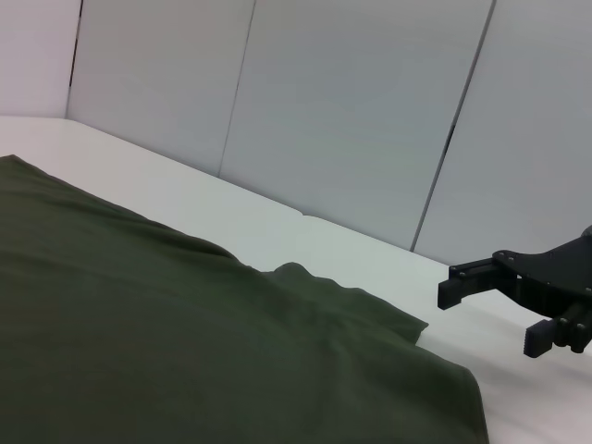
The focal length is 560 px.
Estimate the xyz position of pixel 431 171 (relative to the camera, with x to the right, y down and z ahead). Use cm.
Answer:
(21.5, -8.2, 86.1)

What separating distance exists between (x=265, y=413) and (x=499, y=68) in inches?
24.42

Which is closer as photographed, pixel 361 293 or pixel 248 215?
pixel 361 293

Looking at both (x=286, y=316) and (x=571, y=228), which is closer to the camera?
(x=286, y=316)

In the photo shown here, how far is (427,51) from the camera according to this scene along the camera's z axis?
83.3cm

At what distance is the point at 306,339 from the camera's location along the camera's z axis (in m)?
0.504

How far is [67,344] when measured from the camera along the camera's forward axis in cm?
40.9

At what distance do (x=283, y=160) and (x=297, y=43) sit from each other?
0.625 feet

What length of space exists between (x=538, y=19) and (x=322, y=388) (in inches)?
23.93

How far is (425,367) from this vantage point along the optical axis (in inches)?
20.13

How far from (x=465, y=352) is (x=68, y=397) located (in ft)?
1.271

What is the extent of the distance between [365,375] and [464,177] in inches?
18.16

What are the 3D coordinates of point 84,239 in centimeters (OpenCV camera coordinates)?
(-21.8, 1.4, 60.2)

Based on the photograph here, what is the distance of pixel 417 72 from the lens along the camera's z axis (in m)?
0.845

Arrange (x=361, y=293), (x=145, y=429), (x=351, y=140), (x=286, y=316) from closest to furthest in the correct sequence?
(x=145, y=429) < (x=286, y=316) < (x=361, y=293) < (x=351, y=140)

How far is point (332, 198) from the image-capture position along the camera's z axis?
93.8cm

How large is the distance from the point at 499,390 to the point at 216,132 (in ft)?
2.202

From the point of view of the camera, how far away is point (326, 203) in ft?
3.095

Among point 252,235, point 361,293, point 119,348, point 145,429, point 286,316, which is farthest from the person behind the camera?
point 252,235

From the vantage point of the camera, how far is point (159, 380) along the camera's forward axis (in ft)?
1.299

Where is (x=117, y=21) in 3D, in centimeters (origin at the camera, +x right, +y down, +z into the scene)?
(-32.2, -38.1, 106.0)

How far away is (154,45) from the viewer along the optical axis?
103.6 centimetres

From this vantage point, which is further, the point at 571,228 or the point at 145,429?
the point at 571,228
